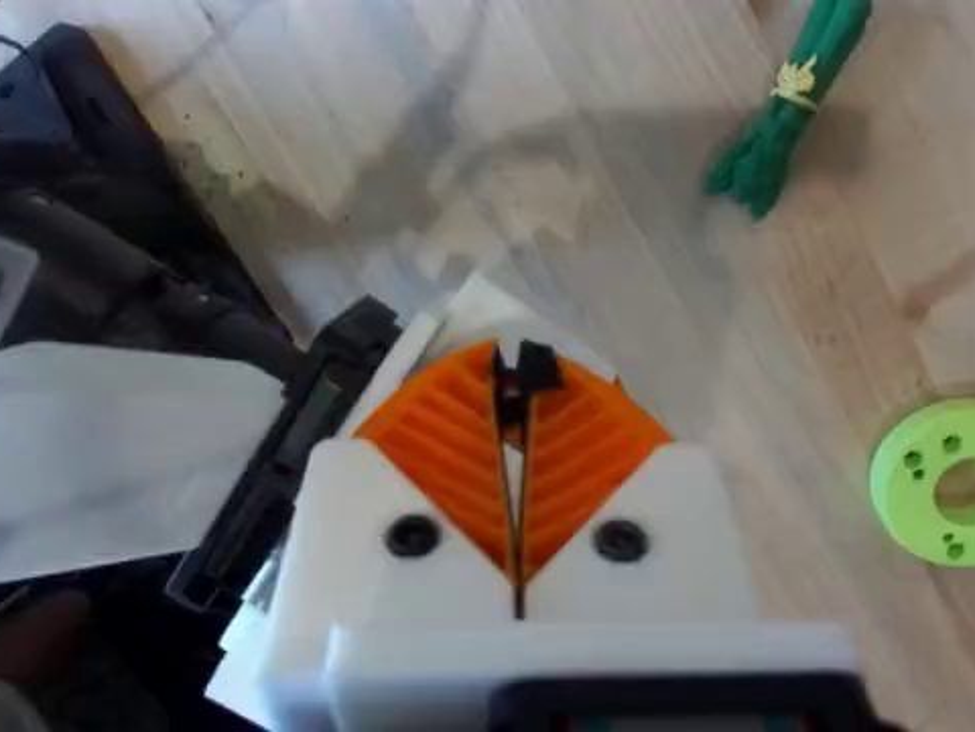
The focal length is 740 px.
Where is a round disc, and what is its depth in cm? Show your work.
Position in the image: (967, 480)
Opposite edges: (968, 399), (968, 566)
Size in the image = 566 - 399 = 167 px
Actual size ≈ 8.9 cm
Depth = focal length * actual size / size in the image = 740 * 8.9 / 167 = 39.4 cm
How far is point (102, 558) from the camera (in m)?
0.191
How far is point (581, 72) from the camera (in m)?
0.373
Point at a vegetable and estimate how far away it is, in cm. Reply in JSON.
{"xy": [787, 106], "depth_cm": 34.7}
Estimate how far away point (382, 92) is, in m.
0.386
